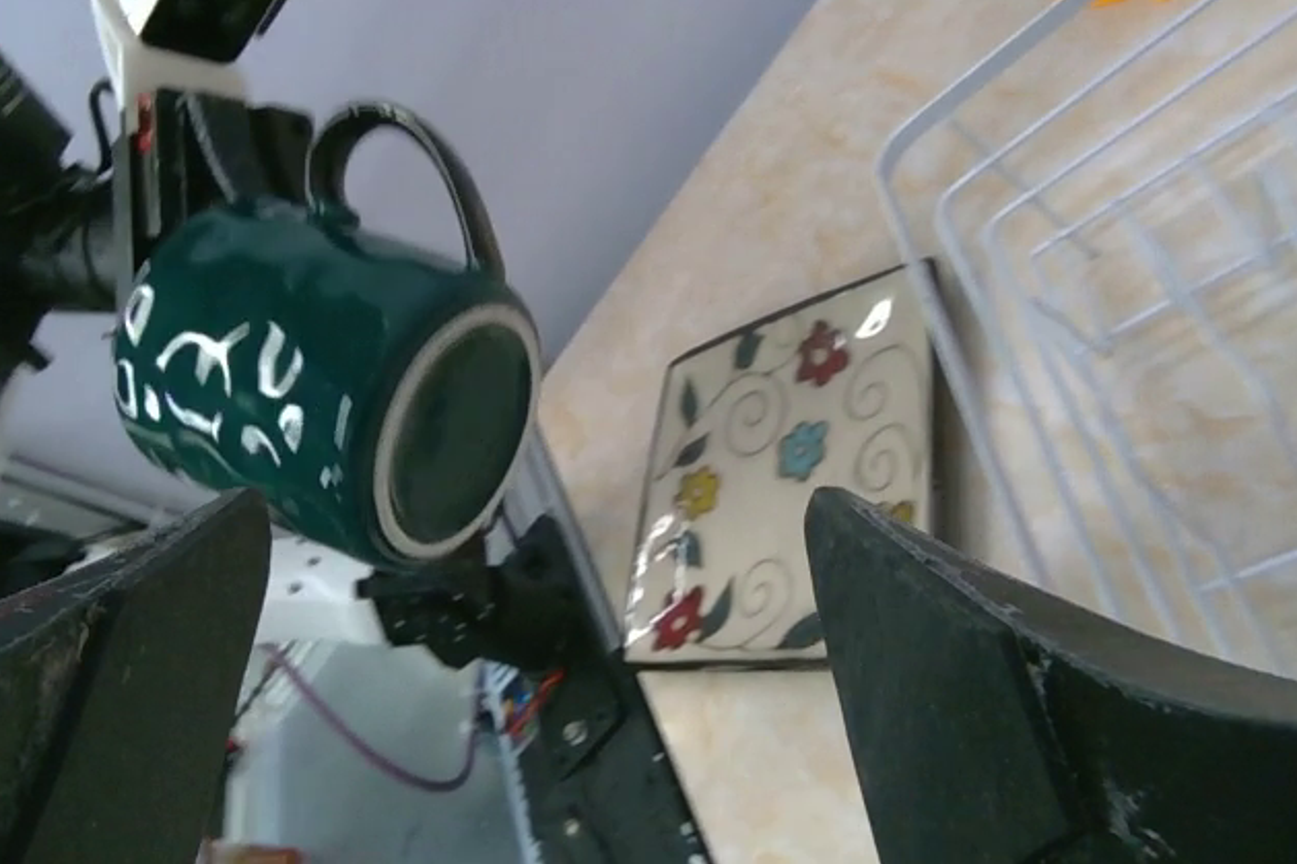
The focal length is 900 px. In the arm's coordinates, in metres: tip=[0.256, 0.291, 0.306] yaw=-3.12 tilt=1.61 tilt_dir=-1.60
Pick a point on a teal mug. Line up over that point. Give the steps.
Teal mug: at (328, 351)
Going straight down, the gripper lands at: (1248, 838)
Gap right in the picture: about -0.049 m
Gap up in the picture: about 0.059 m
Picture right, in the arm's axes = (cos(yaw), sin(yaw)) = (cos(-3.12), sin(-3.12)) = (-1.000, -0.022)
Picture up, in the arm's axes = (-sin(yaw), cos(yaw)) = (0.022, -1.000)
Move = gap right * picture right + gap up * picture up = -0.049 * (-1.000, -0.022) + 0.059 * (0.022, -1.000) = (0.050, -0.058) m
New position = tip + move = (0.256, 0.291) + (0.050, -0.058) = (0.306, 0.233) m
Distance to move = sqrt(0.050^2 + (-0.058)^2) = 0.077 m
Already lined up (within 0.02 m)? 0.077 >= 0.02, so no
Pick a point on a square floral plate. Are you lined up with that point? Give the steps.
Square floral plate: at (796, 403)
Going straight down, the gripper lands at: (1248, 838)
Gap right in the picture: about -0.112 m
Gap up in the picture: about 0.258 m
Picture right, in the arm's axes = (cos(yaw), sin(yaw)) = (cos(-3.12), sin(-3.12)) = (-1.000, -0.022)
Picture up, in the arm's axes = (-sin(yaw), cos(yaw)) = (0.022, -1.000)
Move = gap right * picture right + gap up * picture up = -0.112 * (-1.000, -0.022) + 0.258 * (0.022, -1.000) = (0.118, -0.256) m
New position = tip + move = (0.256, 0.291) + (0.118, -0.256) = (0.374, 0.035) m
Distance to move = sqrt(0.118^2 + (-0.256)^2) = 0.282 m
Lined up (within 0.02 m)? 0.282 >= 0.02, so no
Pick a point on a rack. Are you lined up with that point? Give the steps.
Rack: at (1172, 161)
Going straight down, the gripper lands at: (1248, 838)
Gap right in the picture: about 0.103 m, after correcting for the viewing angle (in raw pixels, the point is left of the landing spot)
Gap up in the picture: about 0.258 m
Picture right, in the arm's axes = (cos(yaw), sin(yaw)) = (cos(-3.12), sin(-3.12)) = (-1.000, -0.022)
Picture up, in the arm's axes = (-sin(yaw), cos(yaw)) = (0.022, -1.000)
Move = gap right * picture right + gap up * picture up = 0.103 * (-1.000, -0.022) + 0.258 * (0.022, -1.000) = (-0.097, -0.260) m
New position = tip + move = (0.256, 0.291) + (-0.097, -0.260) = (0.159, 0.031) m
Distance to move = sqrt((-0.097)^2 + (-0.260)^2) = 0.278 m
Lined up (within 0.02 m)? 0.278 >= 0.02, so no
